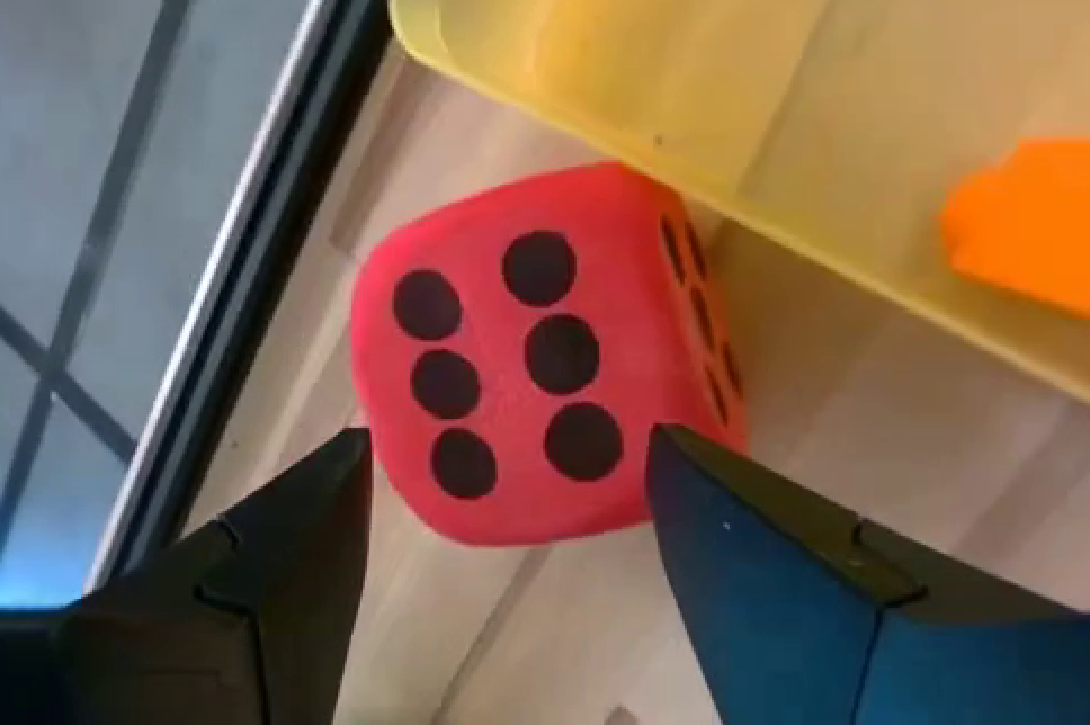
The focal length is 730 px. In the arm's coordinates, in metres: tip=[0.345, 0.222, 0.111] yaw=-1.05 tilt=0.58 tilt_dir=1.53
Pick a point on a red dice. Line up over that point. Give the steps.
Red dice: at (537, 354)
Where the gripper would land: (605, 409)
Error right in the picture ≈ -0.016 m
Error up in the picture ≈ 0.010 m
Picture right, in the arm's axes = (cos(yaw), sin(yaw)) = (cos(-1.05), sin(-1.05)) = (0.498, -0.867)
Picture up, in the arm's axes = (-sin(yaw), cos(yaw)) = (0.867, 0.498)
Move = error right * picture right + error up * picture up = -0.016 * (0.498, -0.867) + 0.010 * (0.867, 0.498) = (0.001, 0.019) m
New position = tip + move = (0.345, 0.222) + (0.001, 0.019) = (0.346, 0.241) m
Length of the move = sqrt(0.001^2 + 0.019^2) = 0.019 m
Lined up to begin with (within 0.02 m)? 0.019 < 0.02, so yes
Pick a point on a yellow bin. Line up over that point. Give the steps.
Yellow bin: at (802, 70)
Where the gripper would land: (605, 409)
Error right in the picture ≈ 0.030 m
Error up in the picture ≈ 0.084 m
Picture right, in the arm's axes = (cos(yaw), sin(yaw)) = (cos(-1.05), sin(-1.05)) = (0.498, -0.867)
Picture up, in the arm's axes = (-sin(yaw), cos(yaw)) = (0.867, 0.498)
Move = error right * picture right + error up * picture up = 0.030 * (0.498, -0.867) + 0.084 * (0.867, 0.498) = (0.088, 0.016) m
New position = tip + move = (0.345, 0.222) + (0.088, 0.016) = (0.433, 0.238) m
Length of the move = sqrt(0.088^2 + 0.016^2) = 0.089 m
Lined up to begin with (within 0.02 m)? 0.089 >= 0.02, so no
